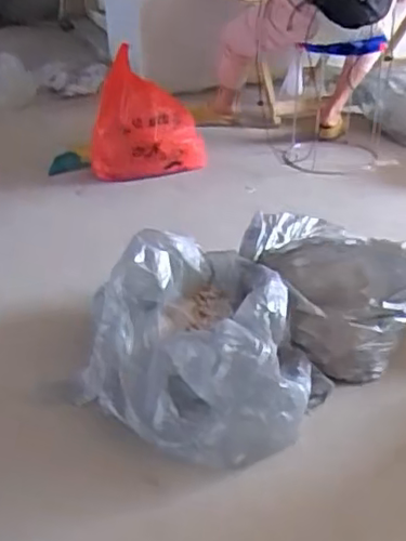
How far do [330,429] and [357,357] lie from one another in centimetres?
18.0

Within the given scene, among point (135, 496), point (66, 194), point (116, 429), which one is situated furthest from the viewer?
point (66, 194)

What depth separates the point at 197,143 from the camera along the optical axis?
94.82 inches

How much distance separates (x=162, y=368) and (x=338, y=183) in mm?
1261

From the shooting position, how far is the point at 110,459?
4.021 ft

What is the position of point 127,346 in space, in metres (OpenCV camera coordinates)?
(-0.153, 0.155, 1.333)

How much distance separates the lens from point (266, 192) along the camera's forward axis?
7.432ft

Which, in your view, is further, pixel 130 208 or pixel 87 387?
pixel 130 208

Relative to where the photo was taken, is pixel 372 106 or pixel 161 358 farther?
pixel 372 106

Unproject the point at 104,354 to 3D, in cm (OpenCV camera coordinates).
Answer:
(-20.4, 17.5, 136.7)

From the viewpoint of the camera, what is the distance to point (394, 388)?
1.381 m

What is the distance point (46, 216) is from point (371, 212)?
1032 millimetres

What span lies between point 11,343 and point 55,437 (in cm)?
41.6

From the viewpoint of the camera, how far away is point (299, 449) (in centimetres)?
124.1

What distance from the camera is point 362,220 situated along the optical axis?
217.5 centimetres

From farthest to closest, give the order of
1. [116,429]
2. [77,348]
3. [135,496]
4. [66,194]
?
[66,194] → [77,348] → [116,429] → [135,496]

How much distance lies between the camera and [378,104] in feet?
8.724

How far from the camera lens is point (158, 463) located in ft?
3.935

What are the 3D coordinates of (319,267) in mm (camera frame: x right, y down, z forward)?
(268, -3, 1555)

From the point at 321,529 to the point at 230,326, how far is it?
0.387 m

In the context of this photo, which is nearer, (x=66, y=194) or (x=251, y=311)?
(x=251, y=311)

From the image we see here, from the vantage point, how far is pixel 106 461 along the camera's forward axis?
4.016 ft

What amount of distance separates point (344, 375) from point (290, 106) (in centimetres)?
163.5
